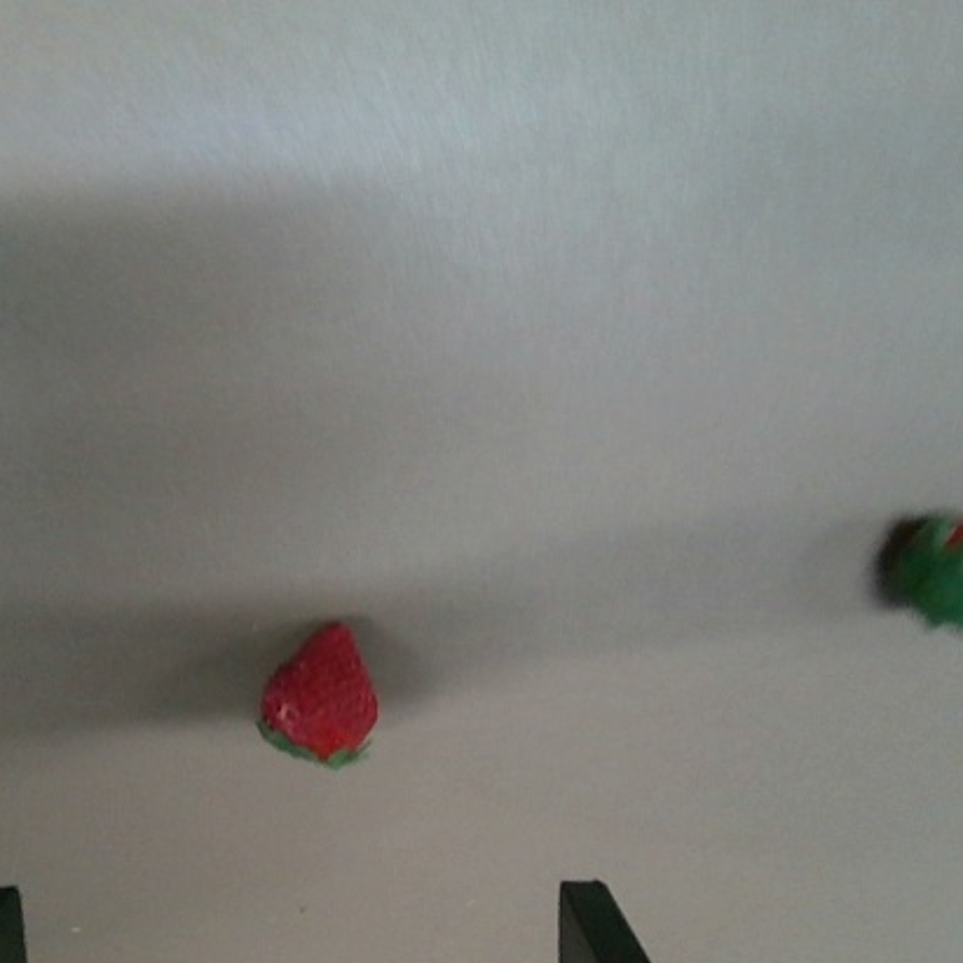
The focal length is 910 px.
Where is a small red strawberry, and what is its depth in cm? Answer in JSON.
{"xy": [317, 715], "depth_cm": 23.5}
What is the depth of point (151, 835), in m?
0.271
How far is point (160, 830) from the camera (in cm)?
27.0
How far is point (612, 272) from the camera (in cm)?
21.7
